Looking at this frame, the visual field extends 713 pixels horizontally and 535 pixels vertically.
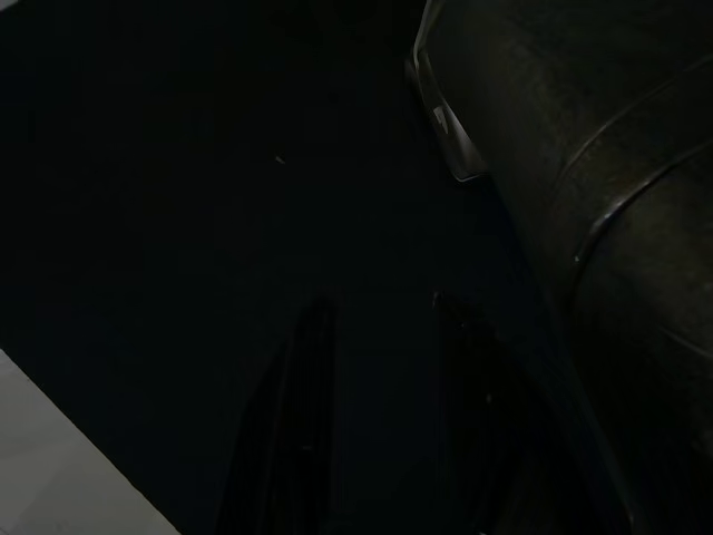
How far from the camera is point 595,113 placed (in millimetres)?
96

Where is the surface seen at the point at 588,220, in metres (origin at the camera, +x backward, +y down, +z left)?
(-0.092, -0.010, -0.048)

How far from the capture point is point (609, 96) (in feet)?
0.31

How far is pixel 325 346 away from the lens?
0.276 feet

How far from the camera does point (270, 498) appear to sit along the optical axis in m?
0.06

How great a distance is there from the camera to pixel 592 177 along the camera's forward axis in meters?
0.09

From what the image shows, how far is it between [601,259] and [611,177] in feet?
0.05

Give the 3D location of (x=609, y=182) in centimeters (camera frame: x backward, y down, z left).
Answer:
(-8.9, -1.7, -5.1)

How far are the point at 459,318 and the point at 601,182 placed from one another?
0.132 ft

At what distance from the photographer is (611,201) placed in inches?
3.47

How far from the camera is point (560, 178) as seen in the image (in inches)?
3.92

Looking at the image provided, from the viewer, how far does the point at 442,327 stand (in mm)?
93

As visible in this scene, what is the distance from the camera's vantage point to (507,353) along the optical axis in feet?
0.26

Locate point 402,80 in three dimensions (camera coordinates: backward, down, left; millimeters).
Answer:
(-283, -119, -29)
